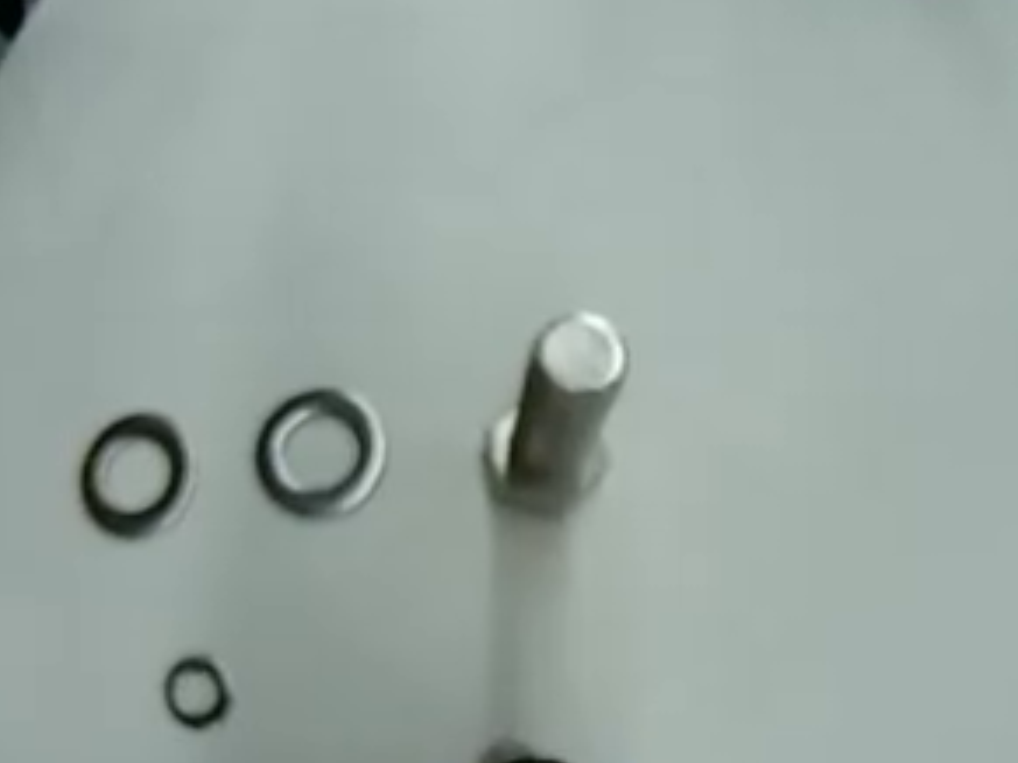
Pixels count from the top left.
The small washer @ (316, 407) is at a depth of 0.200 m.
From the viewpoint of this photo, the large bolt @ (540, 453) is 0.168 m away.
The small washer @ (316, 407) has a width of 0.035 m.
